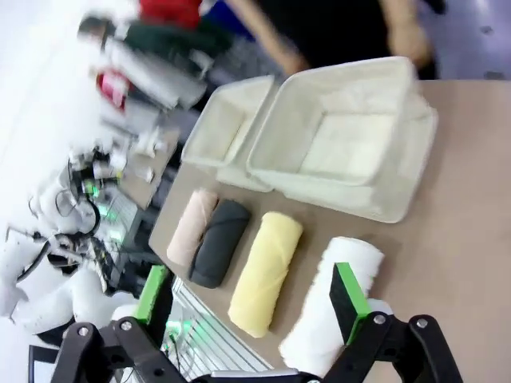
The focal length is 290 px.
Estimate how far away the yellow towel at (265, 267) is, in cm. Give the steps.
True size ≈ 21.7 cm
Endpoints: (244, 330), (284, 215)
Size in pixels = √((284 − 244)² + (330 − 215)²) = 122 px
Depth = focal length × true size ÷ size in pixels = 290 × 21.7 ÷ 122 = 51.6 cm
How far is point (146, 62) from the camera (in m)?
1.568
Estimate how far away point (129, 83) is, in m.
3.182
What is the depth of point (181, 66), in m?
1.623
